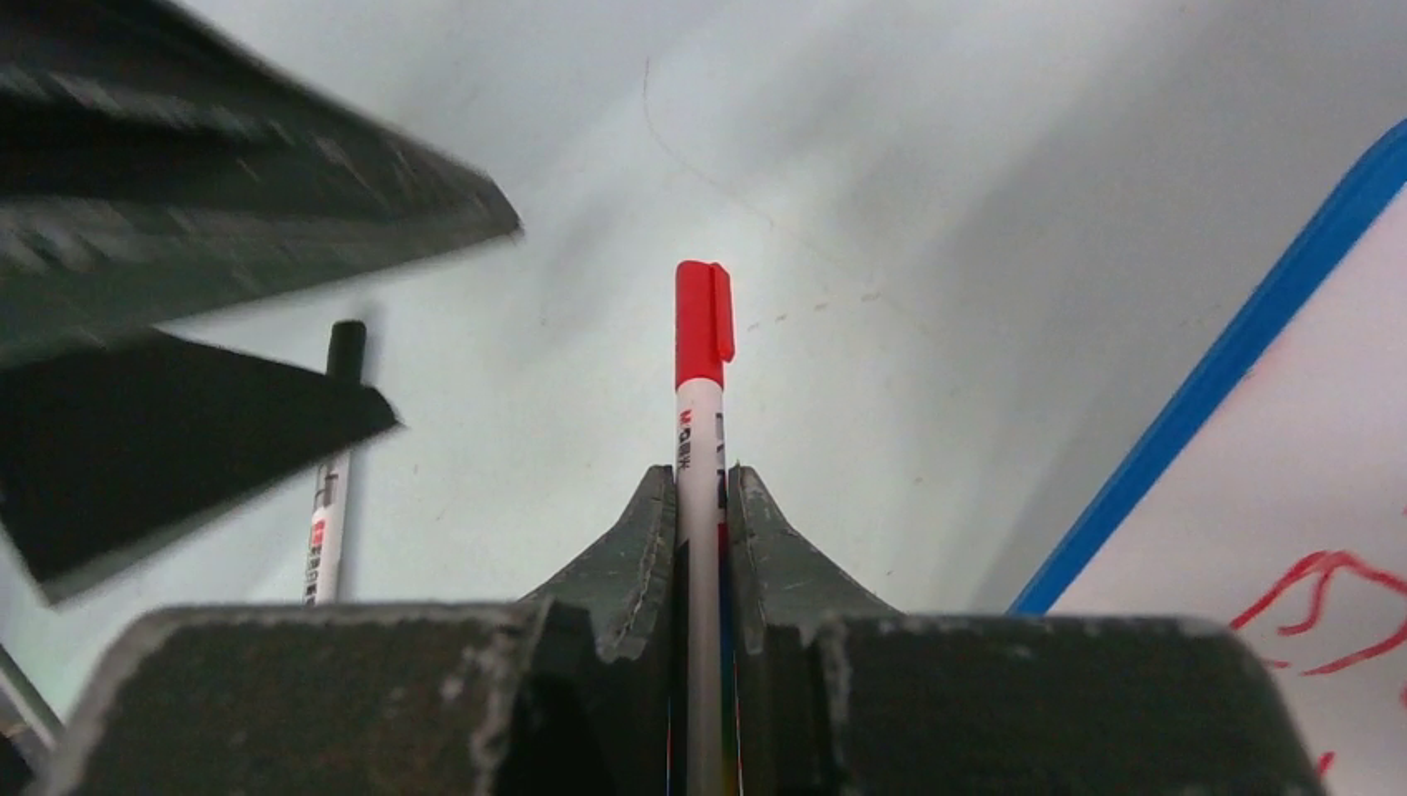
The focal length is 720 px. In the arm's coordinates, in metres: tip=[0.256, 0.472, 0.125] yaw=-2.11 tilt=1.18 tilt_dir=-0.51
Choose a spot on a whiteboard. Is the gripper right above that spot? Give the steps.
Whiteboard: at (1243, 523)
Where the gripper would land: (706, 483)
Error right in the picture ≈ 0.098 m
Error up in the picture ≈ -0.010 m
Picture right, in the arm's axes = (cos(yaw), sin(yaw)) = (cos(-2.11), sin(-2.11)) = (-0.513, -0.858)
Picture up, in the arm's axes = (-sin(yaw), cos(yaw)) = (0.858, -0.513)
Move = error right × picture right + error up × picture up = 0.098 × (-0.513, -0.858) + (-0.010) × (0.858, -0.513) = (-0.059, -0.079) m
Goal = tip + move = (0.256, 0.472) + (-0.059, -0.079) = (0.197, 0.393) m
Length of the move = √((-0.059)² + (-0.079)²) = 0.099 m
Lined up (within 0.02 m)? 0.099 ≥ 0.02, so no
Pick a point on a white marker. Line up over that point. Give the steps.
White marker: at (701, 277)
Where the gripper would land: (706, 483)
Error right in the picture ≈ -0.003 m
Error up in the picture ≈ 0.051 m
Picture right, in the arm's axes = (cos(yaw), sin(yaw)) = (cos(-2.11), sin(-2.11)) = (-0.513, -0.858)
Picture up, in the arm's axes = (-sin(yaw), cos(yaw)) = (0.858, -0.513)
Move = error right × picture right + error up × picture up = -0.003 × (-0.513, -0.858) + 0.051 × (0.858, -0.513) = (0.045, -0.024) m
Goal = tip + move = (0.256, 0.472) + (0.045, -0.024) = (0.301, 0.448) m
Length of the move = √(0.045² + (-0.024)²) = 0.051 m
Lined up already (within 0.02 m)? 0.051 ≥ 0.02, so no
